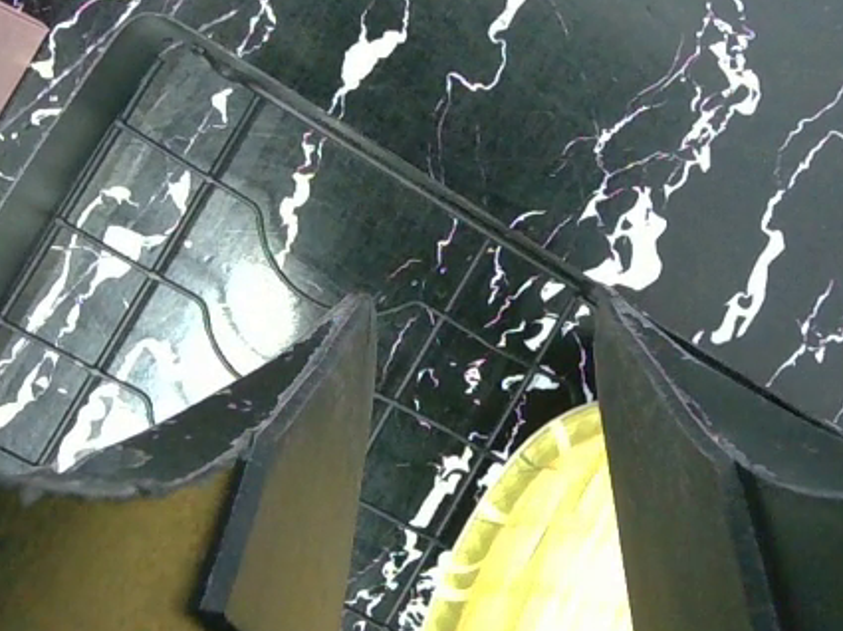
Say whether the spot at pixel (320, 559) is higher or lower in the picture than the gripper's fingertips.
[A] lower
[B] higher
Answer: [A] lower
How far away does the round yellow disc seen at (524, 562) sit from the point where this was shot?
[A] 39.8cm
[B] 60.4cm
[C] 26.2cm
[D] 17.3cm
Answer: [C] 26.2cm
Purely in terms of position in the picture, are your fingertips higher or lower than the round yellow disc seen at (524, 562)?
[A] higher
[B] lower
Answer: [A] higher
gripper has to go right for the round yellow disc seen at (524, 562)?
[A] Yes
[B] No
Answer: [A] Yes
